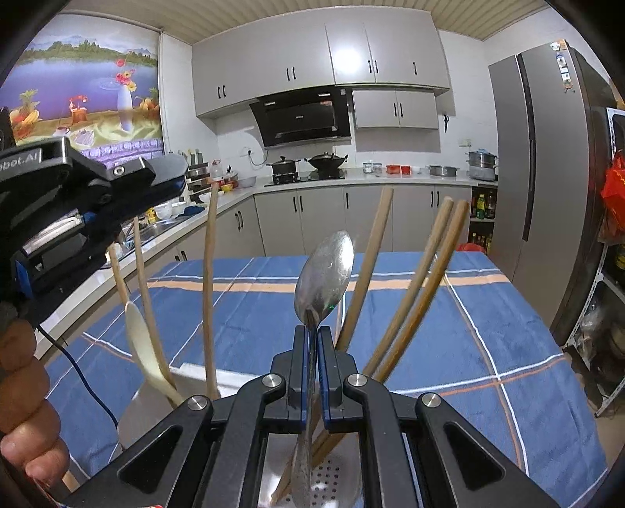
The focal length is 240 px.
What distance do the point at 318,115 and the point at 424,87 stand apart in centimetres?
106.5

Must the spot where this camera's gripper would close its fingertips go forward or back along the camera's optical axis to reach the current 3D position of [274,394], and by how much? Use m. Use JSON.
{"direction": "back", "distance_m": 0.056}

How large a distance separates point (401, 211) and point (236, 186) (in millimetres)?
1695

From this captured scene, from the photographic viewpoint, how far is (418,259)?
0.450 meters

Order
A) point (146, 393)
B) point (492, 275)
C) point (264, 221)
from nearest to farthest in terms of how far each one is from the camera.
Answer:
point (146, 393)
point (492, 275)
point (264, 221)

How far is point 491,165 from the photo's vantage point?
1.605 m

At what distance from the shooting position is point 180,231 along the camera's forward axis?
3.581 ft

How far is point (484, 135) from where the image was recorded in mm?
1823

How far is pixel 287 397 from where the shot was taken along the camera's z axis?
0.243 ft

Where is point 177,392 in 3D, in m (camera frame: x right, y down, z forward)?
(-0.090, 0.084, 0.132)

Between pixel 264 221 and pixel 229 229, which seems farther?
pixel 264 221

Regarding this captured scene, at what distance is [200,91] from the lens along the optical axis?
1.736m

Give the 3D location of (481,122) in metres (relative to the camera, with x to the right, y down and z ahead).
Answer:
(1.928, -1.654, 1.760)

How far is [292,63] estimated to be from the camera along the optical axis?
155.5 centimetres

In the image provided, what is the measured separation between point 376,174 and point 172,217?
1796 mm

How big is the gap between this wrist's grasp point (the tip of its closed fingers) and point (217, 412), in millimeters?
73

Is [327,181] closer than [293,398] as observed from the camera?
No

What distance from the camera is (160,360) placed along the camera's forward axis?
130 mm

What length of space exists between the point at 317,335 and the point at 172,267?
580 millimetres

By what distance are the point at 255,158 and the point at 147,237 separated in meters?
1.682

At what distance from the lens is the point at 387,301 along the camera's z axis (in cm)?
34.9

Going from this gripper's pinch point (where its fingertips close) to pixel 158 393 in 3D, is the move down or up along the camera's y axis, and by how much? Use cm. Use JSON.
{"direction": "down", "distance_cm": 5.6}

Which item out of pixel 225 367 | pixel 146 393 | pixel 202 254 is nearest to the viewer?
pixel 146 393

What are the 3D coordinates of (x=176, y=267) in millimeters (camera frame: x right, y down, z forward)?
(-346, -9, 562)

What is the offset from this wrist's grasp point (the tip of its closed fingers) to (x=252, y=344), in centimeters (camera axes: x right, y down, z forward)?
(-7.4, 6.1, 17.1)

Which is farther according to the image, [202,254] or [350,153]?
[350,153]

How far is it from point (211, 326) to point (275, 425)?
88mm
